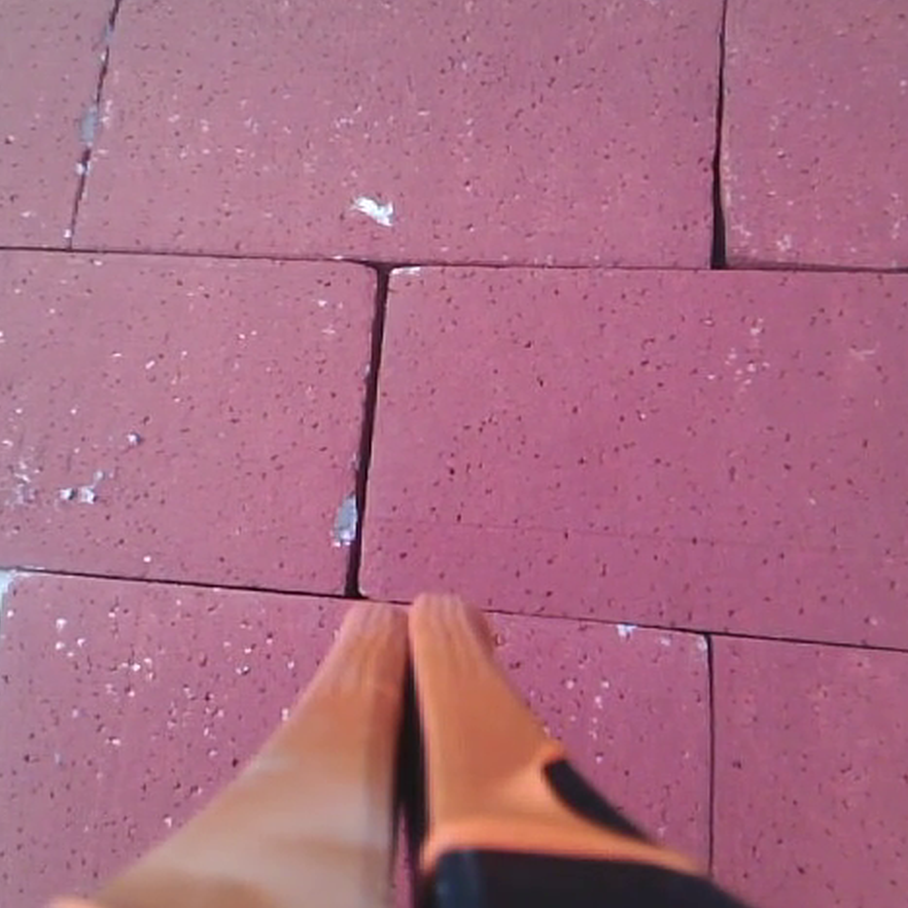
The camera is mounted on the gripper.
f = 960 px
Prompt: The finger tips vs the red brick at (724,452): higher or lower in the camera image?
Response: lower

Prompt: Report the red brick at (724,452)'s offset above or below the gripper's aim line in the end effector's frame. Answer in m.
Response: down: 0.046

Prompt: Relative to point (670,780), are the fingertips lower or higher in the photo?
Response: higher

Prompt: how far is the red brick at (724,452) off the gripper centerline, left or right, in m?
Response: right: 0.101

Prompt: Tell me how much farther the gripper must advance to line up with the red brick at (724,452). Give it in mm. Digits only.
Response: 182

